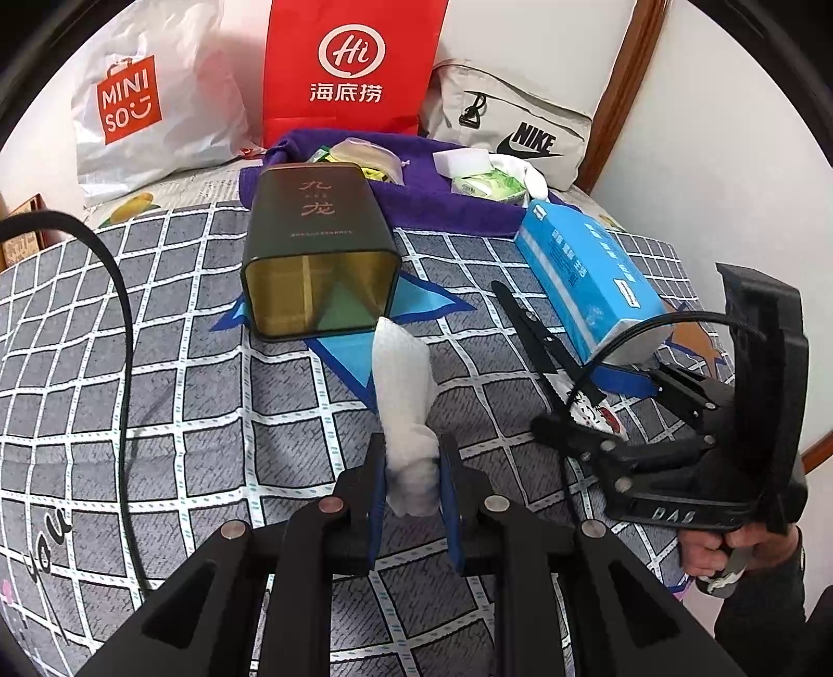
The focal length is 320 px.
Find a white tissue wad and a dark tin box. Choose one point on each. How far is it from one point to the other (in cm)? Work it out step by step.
White tissue wad: pixel (403, 395), depth ≈ 12.7 cm
Dark tin box: pixel (317, 244), depth ≈ 13.9 cm
Offset in the image plane ≈ 8.0 cm
Depth offset = 13.9 - 12.7 = 1.2 cm
Distance = sqrt(offset in the image plane^2 + depth offset^2) = sqrt(8.0^2 + 1.2^2) = 8.1 cm
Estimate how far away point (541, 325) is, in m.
0.232
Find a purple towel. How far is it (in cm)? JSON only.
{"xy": [431, 203], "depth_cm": 25.2}
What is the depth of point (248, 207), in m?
0.213
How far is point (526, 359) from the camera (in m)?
0.206
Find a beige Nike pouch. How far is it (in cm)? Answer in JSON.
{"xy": [510, 130], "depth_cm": 38.3}
